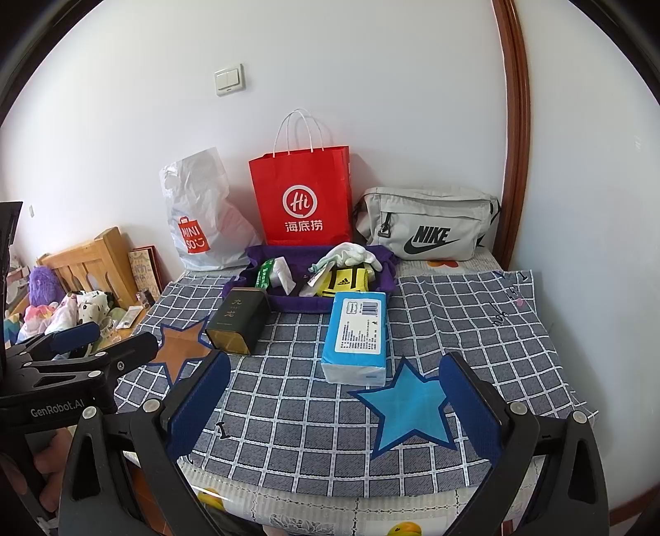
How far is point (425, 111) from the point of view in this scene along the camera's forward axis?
21.15 inches

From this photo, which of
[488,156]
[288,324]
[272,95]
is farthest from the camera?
[488,156]

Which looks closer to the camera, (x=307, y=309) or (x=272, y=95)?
(x=307, y=309)

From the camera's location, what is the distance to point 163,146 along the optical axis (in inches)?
23.97

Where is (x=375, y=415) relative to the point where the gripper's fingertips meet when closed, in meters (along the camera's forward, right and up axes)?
(0.183, 0.054, -0.149)

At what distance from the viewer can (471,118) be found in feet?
1.731

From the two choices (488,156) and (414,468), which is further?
(488,156)

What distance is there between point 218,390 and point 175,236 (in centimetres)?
67.0

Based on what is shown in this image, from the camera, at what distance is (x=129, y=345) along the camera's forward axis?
0.352 ft

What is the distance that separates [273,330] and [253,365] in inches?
3.38

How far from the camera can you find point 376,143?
60.4cm

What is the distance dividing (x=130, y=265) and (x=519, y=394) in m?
1.315

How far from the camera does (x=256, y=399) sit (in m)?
0.344

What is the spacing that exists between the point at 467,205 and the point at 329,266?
0.379 meters

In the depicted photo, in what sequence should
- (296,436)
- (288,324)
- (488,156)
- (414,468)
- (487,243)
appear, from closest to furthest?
(414,468) < (296,436) < (288,324) < (488,156) < (487,243)

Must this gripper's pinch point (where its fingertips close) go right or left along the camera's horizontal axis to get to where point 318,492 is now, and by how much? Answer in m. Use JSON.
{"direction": "left", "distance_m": 0.021}

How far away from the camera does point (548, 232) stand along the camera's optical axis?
0.481m

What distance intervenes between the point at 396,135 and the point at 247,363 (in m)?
0.644

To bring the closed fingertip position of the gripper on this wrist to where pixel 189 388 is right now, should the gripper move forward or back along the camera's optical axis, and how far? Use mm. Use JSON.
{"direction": "back", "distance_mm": 53}

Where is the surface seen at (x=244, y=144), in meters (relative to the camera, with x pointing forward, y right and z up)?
(0.618, -0.258, 0.390)

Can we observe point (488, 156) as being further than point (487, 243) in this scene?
No

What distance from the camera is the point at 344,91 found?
0.527 metres

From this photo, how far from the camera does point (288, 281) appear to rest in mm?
552

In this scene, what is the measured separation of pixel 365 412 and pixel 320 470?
10.3 centimetres

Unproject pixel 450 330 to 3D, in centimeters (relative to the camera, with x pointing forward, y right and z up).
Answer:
(41.8, 20.7, -9.0)

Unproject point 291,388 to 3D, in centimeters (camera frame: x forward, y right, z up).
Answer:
(35.9, -6.7, -16.4)

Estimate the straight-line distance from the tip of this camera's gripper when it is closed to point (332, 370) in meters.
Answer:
0.230
